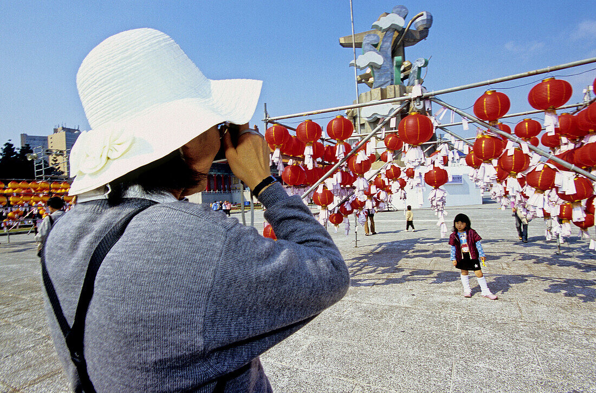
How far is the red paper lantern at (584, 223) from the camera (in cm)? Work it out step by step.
Edge pixels: (575, 225), (593, 214)
Physical span ≈ 33.3 cm
Apparent span = √((593 − 575)² + (225 − 214)²) = 21 px
Focal length ≈ 320 px
Depth = focal length × physical span ÷ apparent span = 320 × 33.3 ÷ 21 = 507.4 cm
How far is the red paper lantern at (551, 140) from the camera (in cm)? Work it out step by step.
Edge pixels: (540, 140), (560, 140)
Physical span ≈ 33.5 cm
Apparent span = 560 − 540 = 20 px
Depth = focal length × physical span ÷ apparent span = 320 × 33.5 ÷ 20 = 536.0 cm
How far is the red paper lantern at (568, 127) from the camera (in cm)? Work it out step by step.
Edge pixels: (567, 113), (568, 138)
Physical span ≈ 35.1 cm
Apparent span = √((568 − 567)² + (138 − 113)²) = 25 px
Depth = focal length × physical span ÷ apparent span = 320 × 35.1 ÷ 25 = 449.3 cm
